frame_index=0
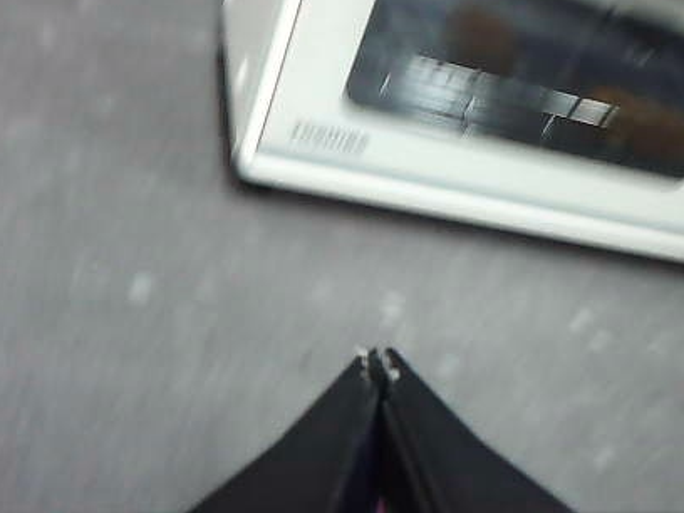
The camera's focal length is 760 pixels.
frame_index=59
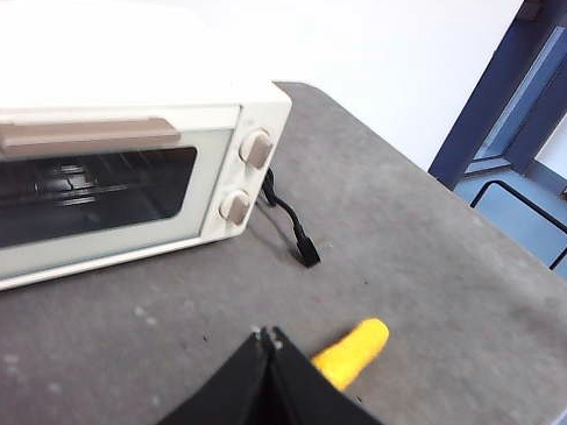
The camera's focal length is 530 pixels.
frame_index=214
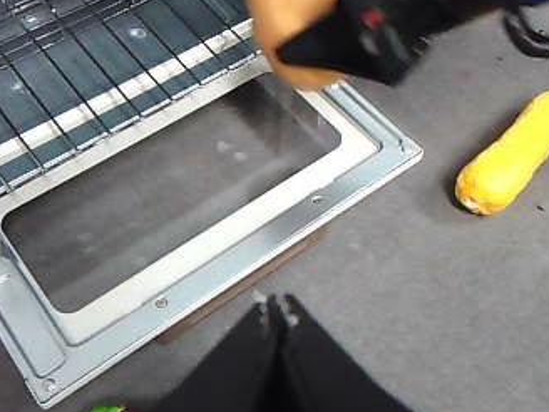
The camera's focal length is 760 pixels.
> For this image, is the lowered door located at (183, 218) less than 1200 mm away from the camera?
Yes.
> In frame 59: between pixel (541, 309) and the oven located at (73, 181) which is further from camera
Pixel (541, 309).
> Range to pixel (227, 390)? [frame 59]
94 mm.
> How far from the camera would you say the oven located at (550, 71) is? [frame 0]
380 mm.
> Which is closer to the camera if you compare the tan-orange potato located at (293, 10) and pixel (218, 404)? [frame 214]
Pixel (218, 404).
